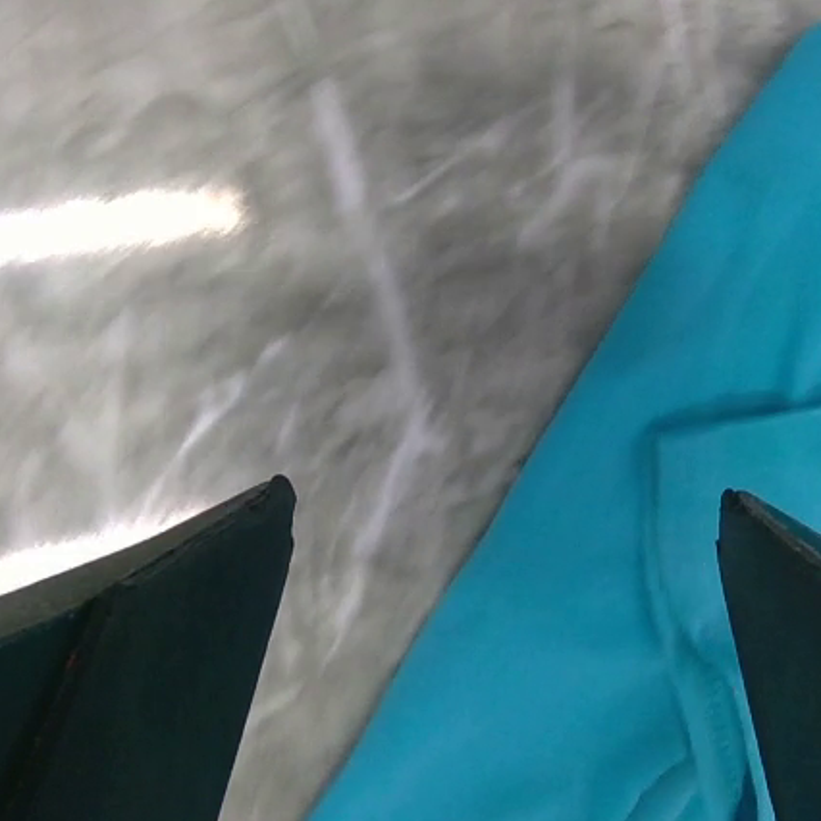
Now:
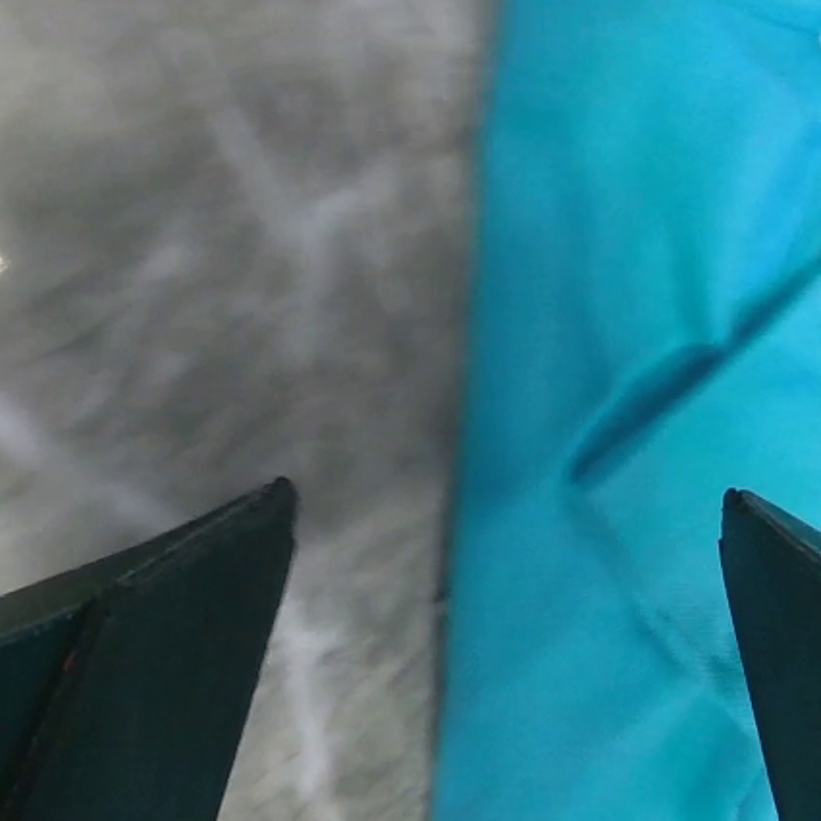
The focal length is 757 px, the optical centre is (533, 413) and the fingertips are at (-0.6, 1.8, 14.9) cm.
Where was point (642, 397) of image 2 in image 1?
[722, 407]
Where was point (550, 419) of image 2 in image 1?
[653, 381]
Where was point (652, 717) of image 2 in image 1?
[614, 665]
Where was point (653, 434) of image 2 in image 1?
[718, 429]
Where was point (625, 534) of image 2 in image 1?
[664, 497]
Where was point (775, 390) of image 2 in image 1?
[819, 456]
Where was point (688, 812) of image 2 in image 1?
[595, 783]
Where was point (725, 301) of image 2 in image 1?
[811, 374]
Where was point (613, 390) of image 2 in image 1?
[706, 390]
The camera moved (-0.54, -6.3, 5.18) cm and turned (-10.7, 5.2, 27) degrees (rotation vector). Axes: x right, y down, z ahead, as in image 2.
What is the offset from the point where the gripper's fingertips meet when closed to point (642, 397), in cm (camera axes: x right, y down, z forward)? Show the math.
In image 1: (722, 407)
Lens distortion: small
Without the rotation = (722, 407) rotated by (10.7, -5.2, -27) degrees = (601, 199)
Parallax in y = 199 - 397 = -198 px
Pixels from centre = 199 - 413 = -214 px
Depth = (focal length * move down - pixels from centre * move ahead) / parallax = (757 * (-6.3) - (-214) * 5.18) / (-198) = (-4769.1 - (-1108.52)) / (-198) = -3660.58 / (-198) = 18.5 cm
Right of the camera = (x - centre x) * depth / focal length = (642 - 533) * 18.5 / 757 = 2.7 cm
Down from the camera = (y - centre y) * depth / focal length = (397 - 413) * 18.5 / 757 = -0.4 cm
From the fingertips = (right, down, depth) - fingertips = (2.7, -0.4, 18.5) - (-0.6, 1.8, 14.9) = (3.3, -2.2, 3.6) cm
Would the fingertips close on that exact spot? no
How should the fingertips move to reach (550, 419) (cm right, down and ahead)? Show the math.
In image 1: (653, 381)
Lens distortion: small
Without the rotation = (653, 381) rotated by (10.7, -5.2, -27) degrees = (527, 206)
Parallax in y = 206 - 419 = -213 px
Pixels from centre = 206 - 413 = -207 px
Depth = (focal length * move down - pixels from centre * move ahead) / parallax = (757 * (-6.3) - (-207) * 5.18) / (-213) = (-4769.1 - (-1072.26)) / (-213) = -3696.84 / (-213) = 17.4 cm
Right of the camera = (x - centre x) * depth / focal length = (550 - 533) * 17.4 / 757 = 0.4 cm
Down from the camera = (y - centre y) * depth / focal length = (419 - 413) * 17.4 / 757 = 0.1 cm
From the fingertips = (right, down, depth) - fingertips = (0.4, 0.1, 17.4) - (-0.6, 1.8, 14.9) = (1.0, -1.7, 2.5) cm
Would the fingertips close on that exact spot? no
